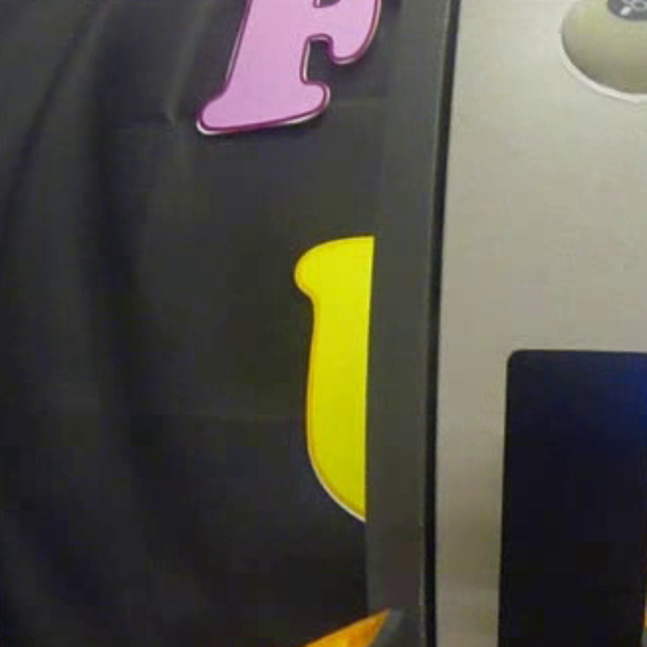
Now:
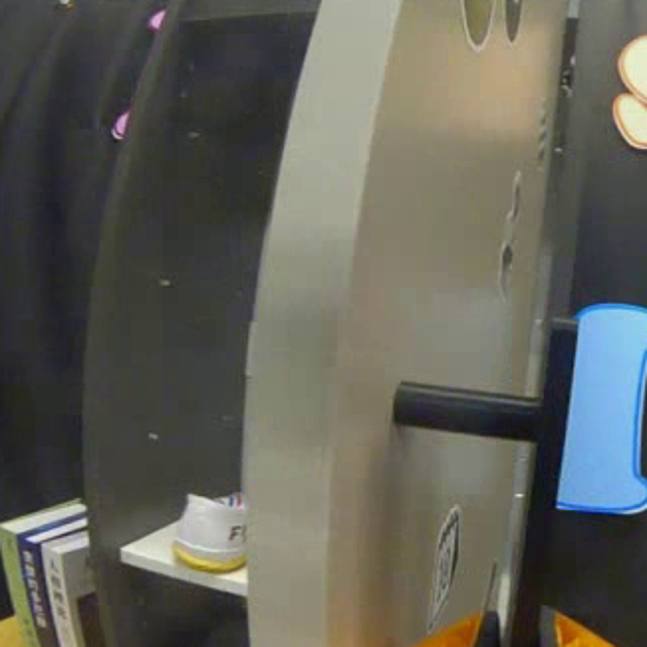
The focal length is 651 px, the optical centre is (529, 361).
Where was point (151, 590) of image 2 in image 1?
out of view
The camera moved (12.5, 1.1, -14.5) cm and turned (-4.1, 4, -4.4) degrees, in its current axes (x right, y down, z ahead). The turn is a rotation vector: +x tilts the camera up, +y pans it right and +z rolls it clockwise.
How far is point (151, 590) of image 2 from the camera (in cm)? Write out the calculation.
Same point in image 1: out of view, so can't triangulate
Estimated depth ~ 53.8 cm
